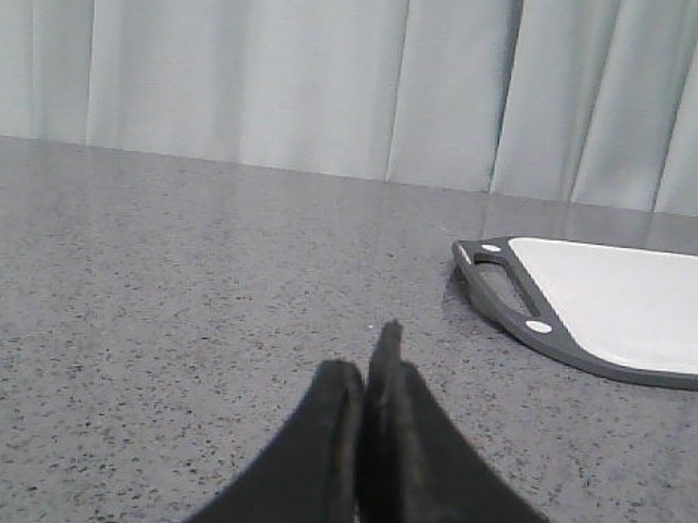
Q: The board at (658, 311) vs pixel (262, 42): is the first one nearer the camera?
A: Yes.
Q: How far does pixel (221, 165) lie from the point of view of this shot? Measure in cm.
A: 76.4 cm.
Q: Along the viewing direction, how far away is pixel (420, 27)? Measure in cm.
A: 72.7 cm.
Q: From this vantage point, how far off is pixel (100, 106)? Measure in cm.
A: 76.0 cm.
